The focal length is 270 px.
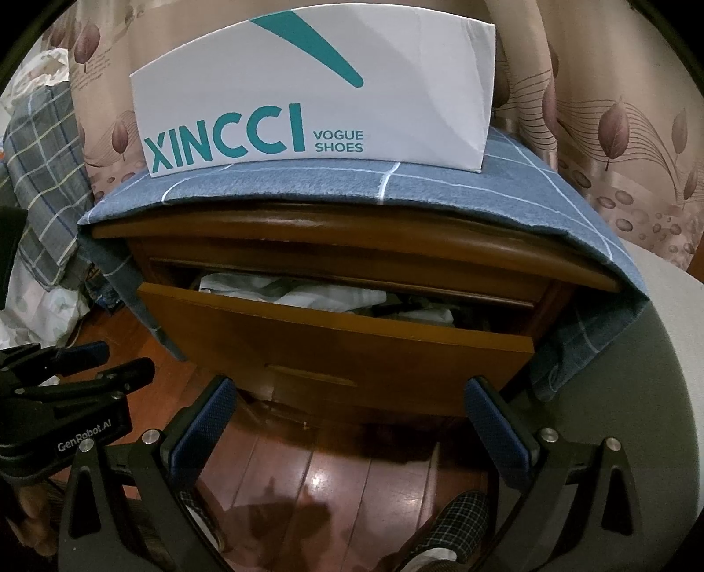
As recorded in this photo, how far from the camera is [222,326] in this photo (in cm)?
23.2

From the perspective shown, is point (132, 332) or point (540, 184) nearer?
point (540, 184)

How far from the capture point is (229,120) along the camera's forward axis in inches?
6.18

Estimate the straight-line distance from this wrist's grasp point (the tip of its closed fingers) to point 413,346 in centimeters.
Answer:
7.9

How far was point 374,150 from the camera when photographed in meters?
0.165

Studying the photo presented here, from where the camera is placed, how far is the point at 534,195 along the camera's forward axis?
137mm

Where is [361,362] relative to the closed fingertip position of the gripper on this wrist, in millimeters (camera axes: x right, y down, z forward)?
(9, 17, 95)

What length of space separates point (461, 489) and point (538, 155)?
0.576 m

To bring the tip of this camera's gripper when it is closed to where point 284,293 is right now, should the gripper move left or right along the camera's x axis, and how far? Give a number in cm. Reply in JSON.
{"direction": "left", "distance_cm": 6.3}

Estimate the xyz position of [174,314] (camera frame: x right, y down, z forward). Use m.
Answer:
(-0.182, 0.016, 0.242)

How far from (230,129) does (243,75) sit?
0.149ft

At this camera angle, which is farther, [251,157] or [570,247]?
[251,157]

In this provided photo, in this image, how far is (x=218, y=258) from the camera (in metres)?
0.225

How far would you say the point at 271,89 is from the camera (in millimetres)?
137

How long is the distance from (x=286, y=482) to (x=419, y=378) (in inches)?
15.42

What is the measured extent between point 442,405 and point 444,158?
0.787 feet

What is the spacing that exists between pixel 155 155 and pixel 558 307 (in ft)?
1.267

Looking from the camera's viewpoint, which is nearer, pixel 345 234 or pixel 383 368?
pixel 345 234

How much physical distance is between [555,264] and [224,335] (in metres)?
0.276

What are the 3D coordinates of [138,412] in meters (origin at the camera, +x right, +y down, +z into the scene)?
(-0.541, 0.291, 0.496)

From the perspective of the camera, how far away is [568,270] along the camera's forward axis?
12.2cm

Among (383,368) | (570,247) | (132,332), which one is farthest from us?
(132,332)

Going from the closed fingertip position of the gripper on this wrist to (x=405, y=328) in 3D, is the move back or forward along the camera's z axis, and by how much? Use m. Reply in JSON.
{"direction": "forward", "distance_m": 0.062}

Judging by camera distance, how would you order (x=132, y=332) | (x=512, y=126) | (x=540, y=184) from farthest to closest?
(x=132, y=332) → (x=512, y=126) → (x=540, y=184)

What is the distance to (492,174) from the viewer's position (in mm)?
162

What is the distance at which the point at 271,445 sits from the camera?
1.576 ft

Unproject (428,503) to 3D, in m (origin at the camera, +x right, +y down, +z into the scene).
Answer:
(0.150, 0.385, 0.390)
